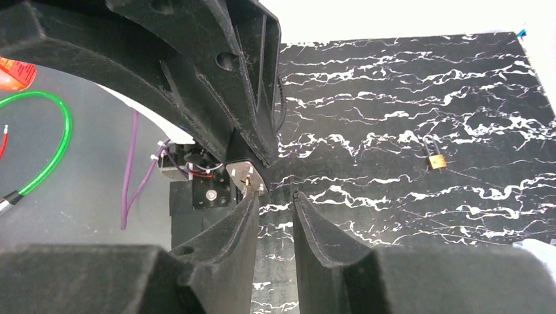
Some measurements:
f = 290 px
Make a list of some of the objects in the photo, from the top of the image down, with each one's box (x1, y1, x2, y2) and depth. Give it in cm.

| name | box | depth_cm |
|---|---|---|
| green cable | [0, 90, 72, 196] | 54.7 |
| brass padlock | [423, 135, 447, 169] | 56.5 |

